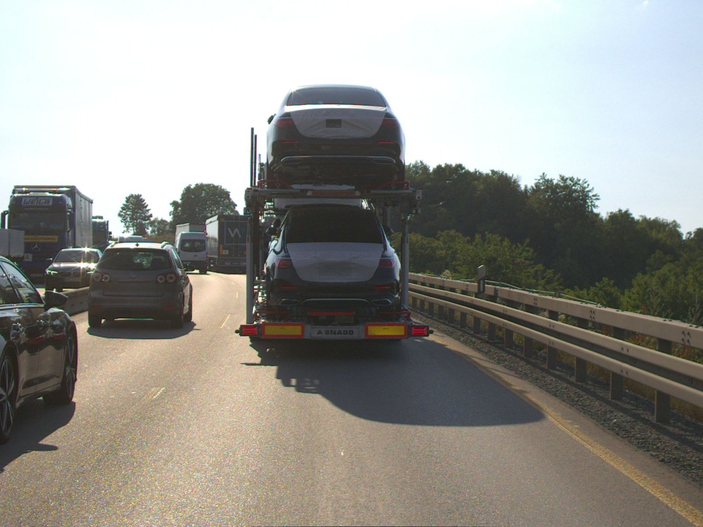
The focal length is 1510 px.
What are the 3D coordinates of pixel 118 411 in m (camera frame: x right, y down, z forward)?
(-2.11, 1.33, 13.65)

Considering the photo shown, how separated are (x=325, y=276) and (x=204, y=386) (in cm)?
378

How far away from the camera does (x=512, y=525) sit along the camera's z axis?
8.25 m

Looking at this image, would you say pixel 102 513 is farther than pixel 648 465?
No

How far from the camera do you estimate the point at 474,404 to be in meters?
14.4

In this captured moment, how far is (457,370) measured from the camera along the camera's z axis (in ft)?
60.4

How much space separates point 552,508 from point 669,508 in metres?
0.73

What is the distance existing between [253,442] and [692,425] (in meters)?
4.12

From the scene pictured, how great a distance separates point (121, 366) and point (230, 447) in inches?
292

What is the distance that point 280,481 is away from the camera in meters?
9.63

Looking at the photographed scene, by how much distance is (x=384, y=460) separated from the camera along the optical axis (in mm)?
10768

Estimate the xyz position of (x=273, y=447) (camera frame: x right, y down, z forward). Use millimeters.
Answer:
(-586, 1372, 11312)

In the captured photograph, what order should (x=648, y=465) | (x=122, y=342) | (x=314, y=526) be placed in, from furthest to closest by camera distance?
1. (x=122, y=342)
2. (x=648, y=465)
3. (x=314, y=526)

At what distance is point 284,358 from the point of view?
19631 mm

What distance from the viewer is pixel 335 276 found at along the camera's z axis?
64.0ft

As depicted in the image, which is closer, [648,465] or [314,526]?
[314,526]

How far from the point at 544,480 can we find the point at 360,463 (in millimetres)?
1437

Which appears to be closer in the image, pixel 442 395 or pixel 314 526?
pixel 314 526

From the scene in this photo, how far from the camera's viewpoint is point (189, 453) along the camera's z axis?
10.9m

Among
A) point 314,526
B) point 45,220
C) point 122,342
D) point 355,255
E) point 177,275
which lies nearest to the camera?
point 314,526

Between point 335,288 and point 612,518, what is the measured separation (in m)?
11.1

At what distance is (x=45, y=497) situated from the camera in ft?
29.7

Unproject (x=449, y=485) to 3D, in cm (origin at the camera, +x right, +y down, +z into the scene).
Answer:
(63, 142, 968)
